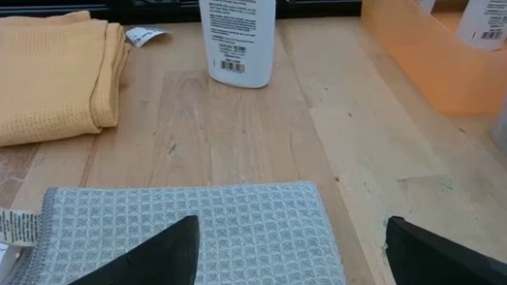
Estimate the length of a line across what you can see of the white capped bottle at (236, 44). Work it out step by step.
Real size: about 6.8 cm
Endpoints: (205, 44), (274, 44)
Size in pixels = 274 - 205 = 69 px
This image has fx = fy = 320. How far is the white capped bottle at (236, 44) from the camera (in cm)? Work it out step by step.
Depth = focal length * real size / size in pixels = 320 * 6.8 / 69 = 31.5 cm
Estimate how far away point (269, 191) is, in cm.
20.2
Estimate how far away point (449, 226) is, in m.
0.216
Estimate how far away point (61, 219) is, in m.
0.179
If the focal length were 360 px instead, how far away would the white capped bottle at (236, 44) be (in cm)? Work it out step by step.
Depth = focal length * real size / size in pixels = 360 * 6.8 / 69 = 35.5 cm
